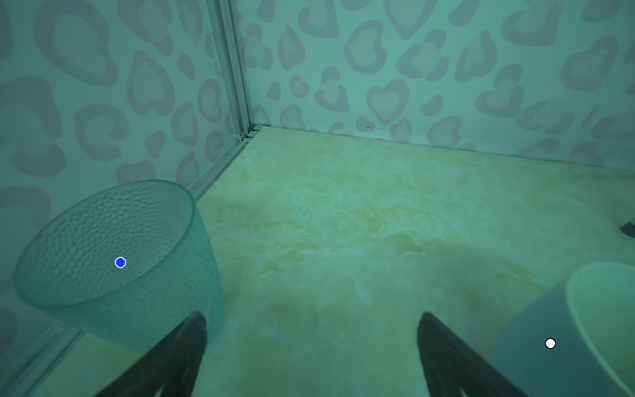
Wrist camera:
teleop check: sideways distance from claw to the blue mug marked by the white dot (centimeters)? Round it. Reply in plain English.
Measured left/right from the fingertips, the blue mug marked by the white dot sits 11 cm to the right.
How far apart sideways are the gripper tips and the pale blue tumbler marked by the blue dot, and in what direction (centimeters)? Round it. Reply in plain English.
The horizontal offset in the image from the tool tip to the pale blue tumbler marked by the blue dot is 13 cm to the left.
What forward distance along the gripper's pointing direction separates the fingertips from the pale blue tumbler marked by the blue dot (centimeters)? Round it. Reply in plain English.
The gripper's remaining advance to be level with the pale blue tumbler marked by the blue dot is 6 cm.
